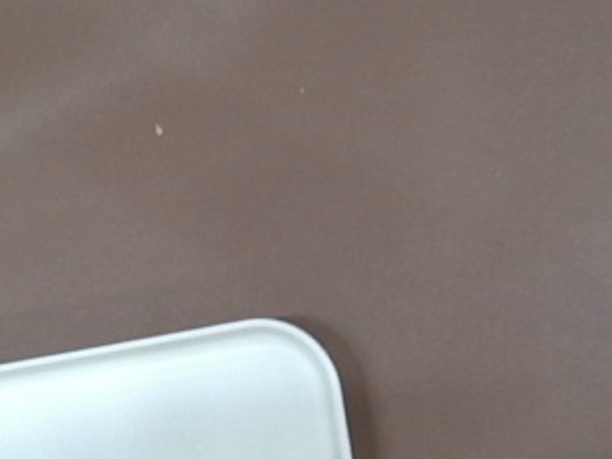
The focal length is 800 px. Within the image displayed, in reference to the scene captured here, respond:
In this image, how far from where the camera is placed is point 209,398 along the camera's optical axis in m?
0.33

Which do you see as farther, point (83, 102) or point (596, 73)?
point (83, 102)

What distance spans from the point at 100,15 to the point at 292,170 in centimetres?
11.5

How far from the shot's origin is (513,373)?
1.007ft

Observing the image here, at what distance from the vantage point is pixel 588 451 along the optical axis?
0.970 feet

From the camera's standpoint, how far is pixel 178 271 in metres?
0.35

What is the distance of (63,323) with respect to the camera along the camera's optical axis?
35.6 centimetres

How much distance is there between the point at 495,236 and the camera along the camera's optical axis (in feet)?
1.04

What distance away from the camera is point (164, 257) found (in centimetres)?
34.9

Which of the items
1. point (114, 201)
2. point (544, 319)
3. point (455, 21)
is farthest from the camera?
point (114, 201)

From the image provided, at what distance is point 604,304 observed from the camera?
0.994ft

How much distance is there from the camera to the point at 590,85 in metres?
0.32

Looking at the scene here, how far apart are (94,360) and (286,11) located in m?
0.17

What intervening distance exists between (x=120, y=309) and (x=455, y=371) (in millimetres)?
146

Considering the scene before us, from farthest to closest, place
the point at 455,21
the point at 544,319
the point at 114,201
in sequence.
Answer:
the point at 114,201, the point at 455,21, the point at 544,319

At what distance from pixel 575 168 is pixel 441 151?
53mm

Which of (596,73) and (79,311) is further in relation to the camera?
(79,311)

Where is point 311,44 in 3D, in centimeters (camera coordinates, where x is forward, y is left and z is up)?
(34.8, -0.3, 7.6)

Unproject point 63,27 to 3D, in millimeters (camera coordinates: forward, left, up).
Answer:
(377, 108, 89)

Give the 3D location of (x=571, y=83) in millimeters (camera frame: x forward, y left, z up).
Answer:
(319, -105, 57)

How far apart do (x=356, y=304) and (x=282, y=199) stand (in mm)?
54

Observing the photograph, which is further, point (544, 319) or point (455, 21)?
point (455, 21)

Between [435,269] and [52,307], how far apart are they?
0.17m
